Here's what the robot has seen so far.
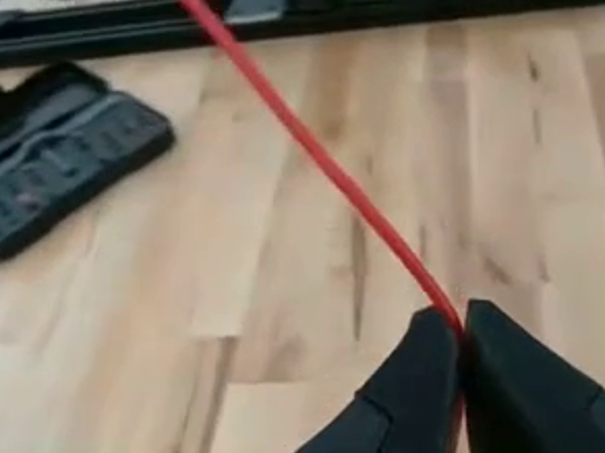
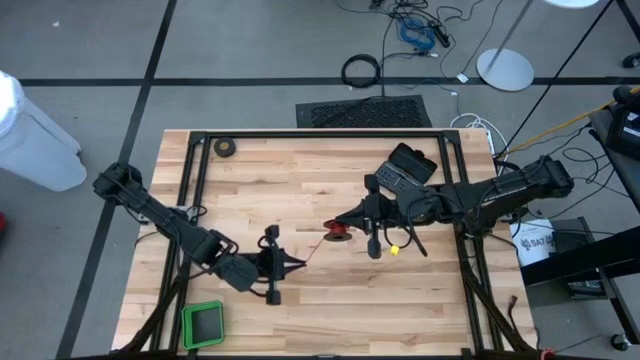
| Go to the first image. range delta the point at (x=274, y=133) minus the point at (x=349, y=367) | 15.9cm. |
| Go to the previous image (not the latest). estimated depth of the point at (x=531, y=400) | 7.0cm. |
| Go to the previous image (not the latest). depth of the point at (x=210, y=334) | 40.4cm. |
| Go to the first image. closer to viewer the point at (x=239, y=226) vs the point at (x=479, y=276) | The point at (x=479, y=276). |
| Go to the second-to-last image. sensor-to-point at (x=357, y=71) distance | 55.4cm. |
